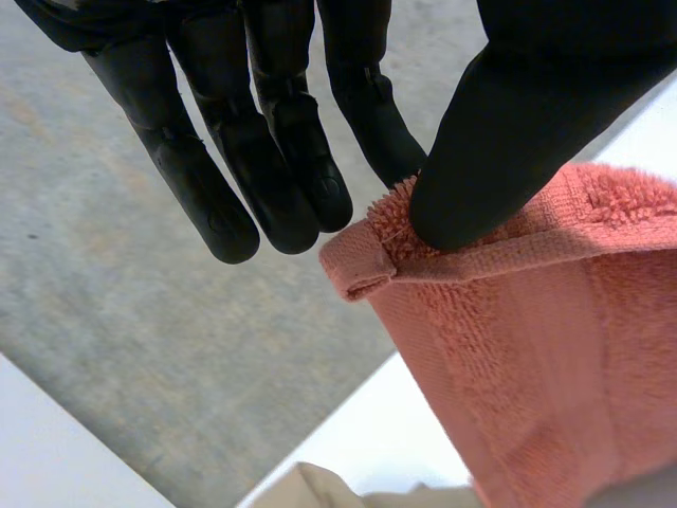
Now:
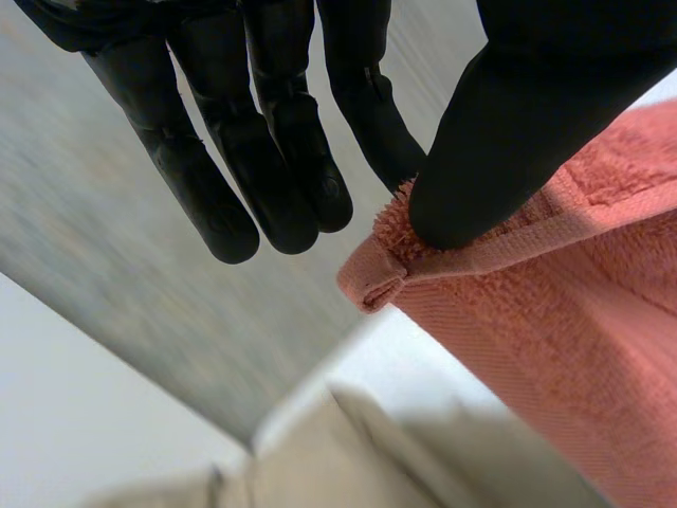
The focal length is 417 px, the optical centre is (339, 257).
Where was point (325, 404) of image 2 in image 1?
[289, 473]
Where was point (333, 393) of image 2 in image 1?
[299, 463]
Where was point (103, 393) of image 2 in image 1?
[69, 468]
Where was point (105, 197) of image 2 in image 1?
[98, 273]
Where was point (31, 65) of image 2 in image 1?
[50, 157]
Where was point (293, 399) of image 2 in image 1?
[262, 482]
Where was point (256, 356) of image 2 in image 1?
[228, 434]
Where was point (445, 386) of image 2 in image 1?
[411, 465]
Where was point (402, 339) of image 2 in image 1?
[372, 418]
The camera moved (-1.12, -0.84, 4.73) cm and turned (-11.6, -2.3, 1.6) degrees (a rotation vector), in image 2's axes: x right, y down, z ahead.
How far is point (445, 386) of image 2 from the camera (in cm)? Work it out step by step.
In image 1: (411, 465)
Lens distortion: small
With the camera's turn undone = (411, 465) rotated by (11.6, 2.3, -1.6) degrees = (427, 367)
Shift in y = 367 - 386 = -19 px
Pixels from centre = 367 - 257 = 110 px
Depth = (focal length * move down - pixels from centre * move ahead) / shift = (417 * (-0.84) - 110 * 4.73) / (-19) = (-350.28 - 520.3) / (-19) = -870.58 / (-19) = 45.8 cm
